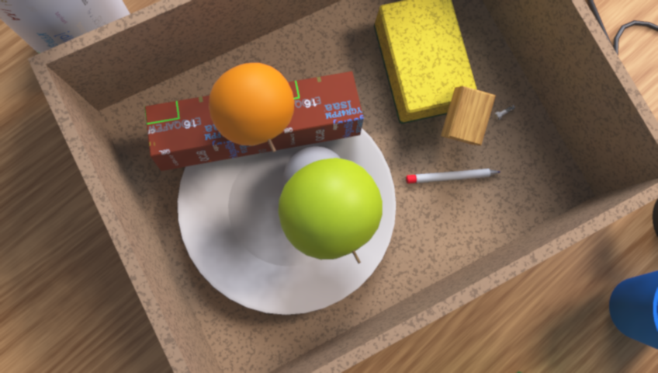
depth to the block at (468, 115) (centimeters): 49.5
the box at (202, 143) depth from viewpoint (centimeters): 47.0
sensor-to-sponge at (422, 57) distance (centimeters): 52.2
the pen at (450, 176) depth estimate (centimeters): 53.9
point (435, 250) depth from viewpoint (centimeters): 53.5
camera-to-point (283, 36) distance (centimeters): 55.9
